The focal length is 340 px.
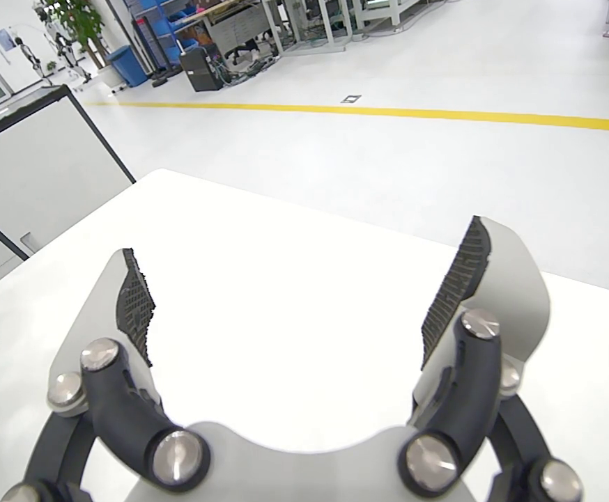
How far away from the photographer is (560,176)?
49.43 inches

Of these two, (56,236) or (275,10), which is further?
(275,10)

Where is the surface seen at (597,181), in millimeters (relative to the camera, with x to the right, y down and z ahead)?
(1115, -262, 1181)

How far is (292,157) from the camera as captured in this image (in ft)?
6.522

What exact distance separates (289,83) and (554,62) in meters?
2.012

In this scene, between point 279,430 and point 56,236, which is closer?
point 279,430

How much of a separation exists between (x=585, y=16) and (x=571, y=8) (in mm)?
262

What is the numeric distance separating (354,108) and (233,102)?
4.357 ft

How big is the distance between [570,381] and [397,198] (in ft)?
4.126

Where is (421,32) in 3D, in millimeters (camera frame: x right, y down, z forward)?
(1068, -2018, 2883)

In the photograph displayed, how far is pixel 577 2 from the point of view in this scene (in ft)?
8.005

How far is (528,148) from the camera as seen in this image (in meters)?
1.423

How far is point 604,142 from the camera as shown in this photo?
1.305 m

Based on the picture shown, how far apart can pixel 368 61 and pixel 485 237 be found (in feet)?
10.328

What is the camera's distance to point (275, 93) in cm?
282.8

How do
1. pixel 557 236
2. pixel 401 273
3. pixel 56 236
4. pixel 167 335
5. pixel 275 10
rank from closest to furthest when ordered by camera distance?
1. pixel 401 273
2. pixel 167 335
3. pixel 56 236
4. pixel 557 236
5. pixel 275 10

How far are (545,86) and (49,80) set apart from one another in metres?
6.828

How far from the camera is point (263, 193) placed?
71.03 inches

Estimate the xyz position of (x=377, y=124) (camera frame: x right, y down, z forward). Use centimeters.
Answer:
(42.5, -76.2, 196.3)

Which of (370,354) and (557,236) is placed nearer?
(370,354)

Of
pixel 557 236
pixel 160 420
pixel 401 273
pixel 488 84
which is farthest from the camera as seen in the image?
pixel 488 84

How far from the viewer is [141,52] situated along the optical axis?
4.394m

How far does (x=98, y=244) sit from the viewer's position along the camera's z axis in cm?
64.8
